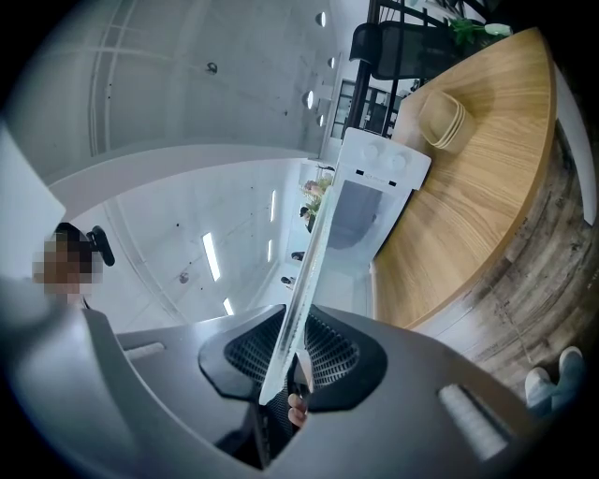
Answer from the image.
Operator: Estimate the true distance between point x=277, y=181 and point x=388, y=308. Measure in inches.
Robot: Around 197.1in.
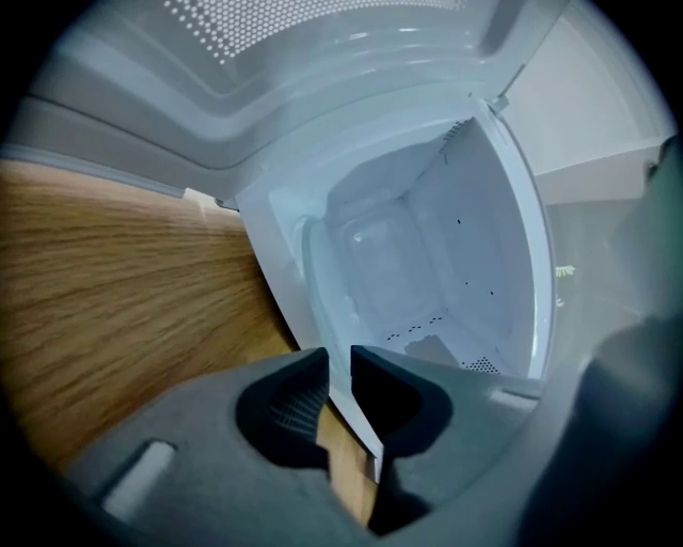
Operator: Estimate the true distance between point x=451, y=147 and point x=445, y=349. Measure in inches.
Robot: Around 11.3in.
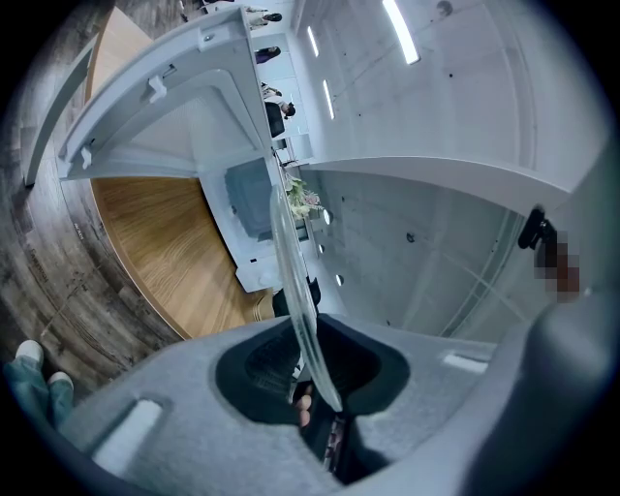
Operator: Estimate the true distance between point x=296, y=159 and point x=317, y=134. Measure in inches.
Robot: Around 42.2in.
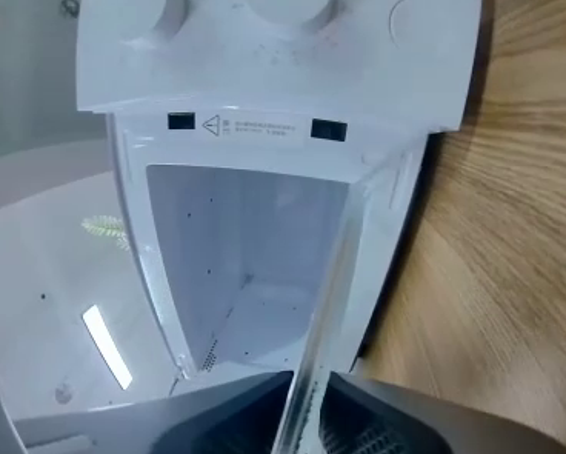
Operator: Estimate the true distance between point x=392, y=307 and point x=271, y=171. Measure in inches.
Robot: Around 6.2in.
